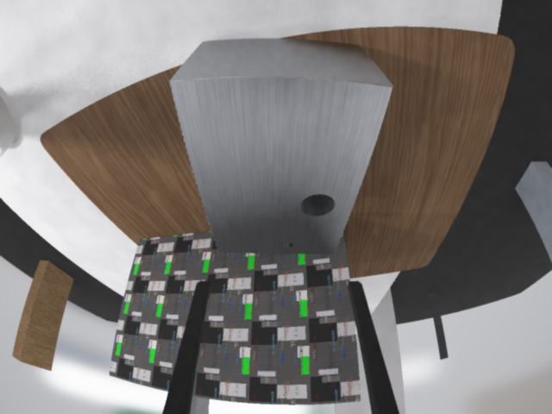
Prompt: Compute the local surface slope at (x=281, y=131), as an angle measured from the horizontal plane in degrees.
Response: 0 degrees

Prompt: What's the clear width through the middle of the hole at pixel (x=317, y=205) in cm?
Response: 2cm

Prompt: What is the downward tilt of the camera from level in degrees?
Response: 38 degrees

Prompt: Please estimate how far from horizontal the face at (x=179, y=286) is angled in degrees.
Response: 90 degrees

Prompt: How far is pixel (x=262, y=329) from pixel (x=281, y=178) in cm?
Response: 14cm

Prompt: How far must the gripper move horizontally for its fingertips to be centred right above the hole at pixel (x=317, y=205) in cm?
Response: 3cm

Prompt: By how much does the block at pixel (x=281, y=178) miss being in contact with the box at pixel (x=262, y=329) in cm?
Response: 3cm

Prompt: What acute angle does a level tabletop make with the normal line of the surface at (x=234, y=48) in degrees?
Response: 0 degrees

